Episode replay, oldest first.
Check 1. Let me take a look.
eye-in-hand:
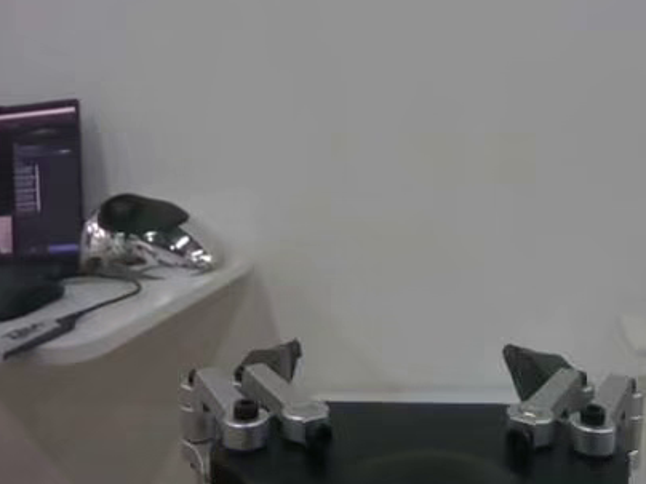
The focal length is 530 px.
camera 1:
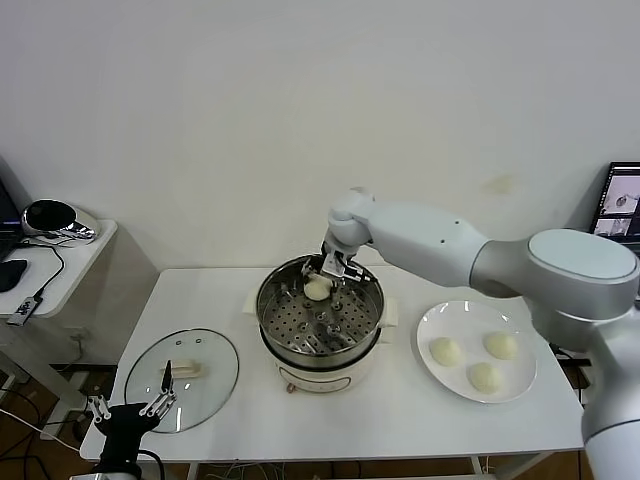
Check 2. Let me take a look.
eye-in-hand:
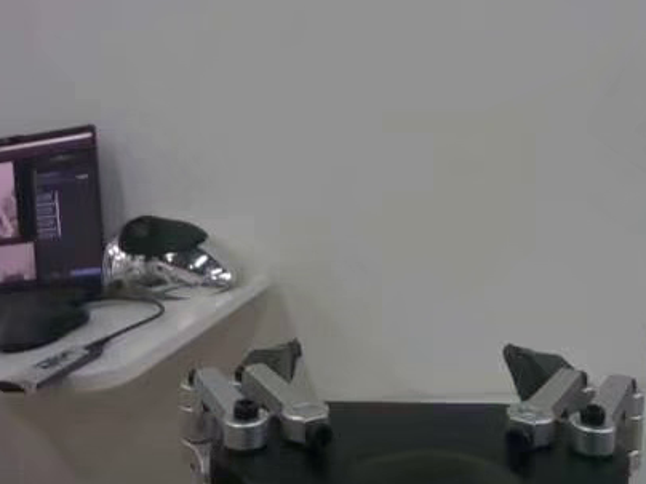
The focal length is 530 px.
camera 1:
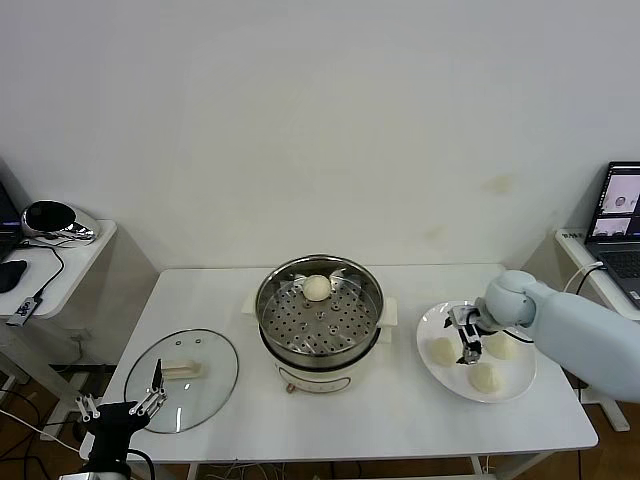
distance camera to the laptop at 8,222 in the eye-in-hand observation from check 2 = 89.1 centimetres
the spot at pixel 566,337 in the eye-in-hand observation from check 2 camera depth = 68.8 centimetres
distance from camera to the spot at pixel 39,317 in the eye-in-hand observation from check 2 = 61.0 centimetres
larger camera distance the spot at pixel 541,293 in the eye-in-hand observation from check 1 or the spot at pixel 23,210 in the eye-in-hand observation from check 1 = The spot at pixel 23,210 in the eye-in-hand observation from check 1
